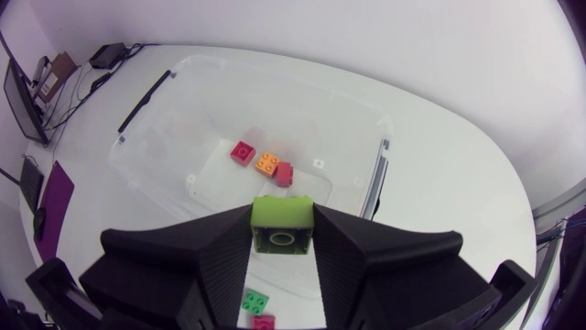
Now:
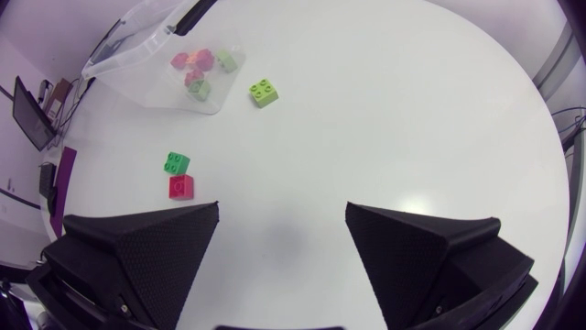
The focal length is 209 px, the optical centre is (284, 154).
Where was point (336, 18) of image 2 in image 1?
[418, 154]
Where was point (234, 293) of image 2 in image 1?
out of view
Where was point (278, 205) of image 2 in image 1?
out of view
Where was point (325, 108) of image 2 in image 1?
hidden
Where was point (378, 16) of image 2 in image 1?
[449, 156]
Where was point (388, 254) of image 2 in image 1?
on the gripper
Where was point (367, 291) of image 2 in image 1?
out of view
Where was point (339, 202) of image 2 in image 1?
out of view
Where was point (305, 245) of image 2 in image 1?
out of view
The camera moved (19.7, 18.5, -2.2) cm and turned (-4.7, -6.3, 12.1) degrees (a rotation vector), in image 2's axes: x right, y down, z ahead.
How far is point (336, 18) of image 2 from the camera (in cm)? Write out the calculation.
Same point in image 1: (418, 154)
Lens distortion: too large to triangulate
Depth ≈ 34.8 cm
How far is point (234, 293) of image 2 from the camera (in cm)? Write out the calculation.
Same point in image 1: out of view, so can't triangulate
Depth ≈ 21.5 cm
